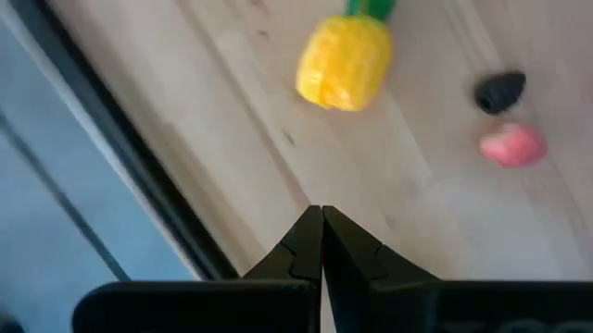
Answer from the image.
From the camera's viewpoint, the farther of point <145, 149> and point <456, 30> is point <145, 149>.
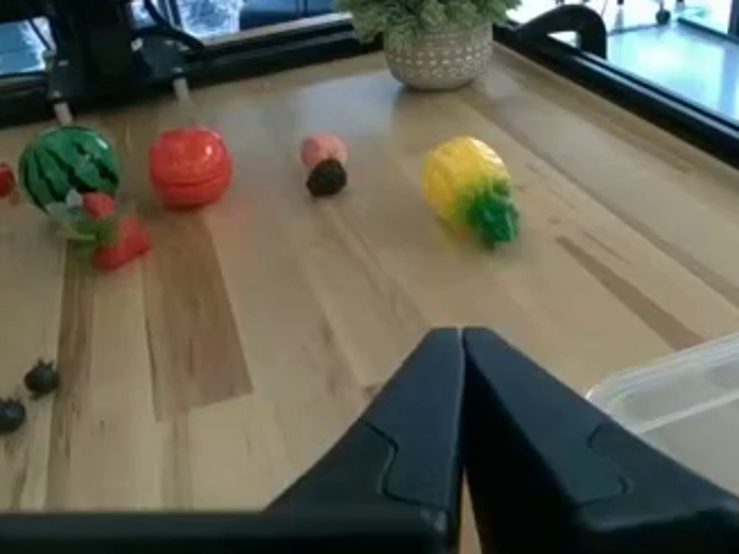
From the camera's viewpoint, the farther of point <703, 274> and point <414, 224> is point <414, 224>.
